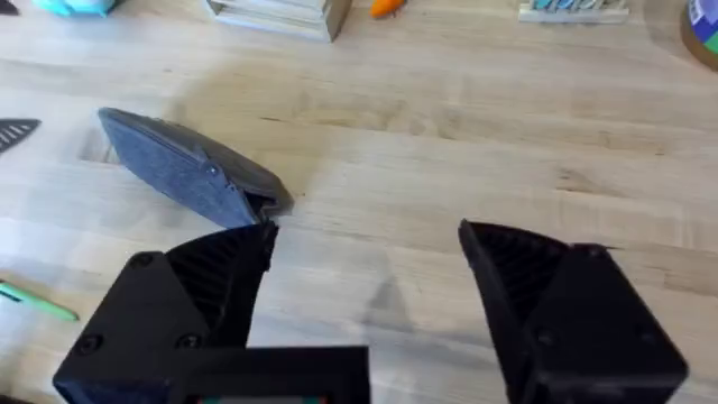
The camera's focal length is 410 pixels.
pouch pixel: (x=184, y=168)
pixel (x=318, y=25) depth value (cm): 54.6
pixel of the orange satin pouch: no orange satin pouch in this image
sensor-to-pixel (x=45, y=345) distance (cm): 48.4
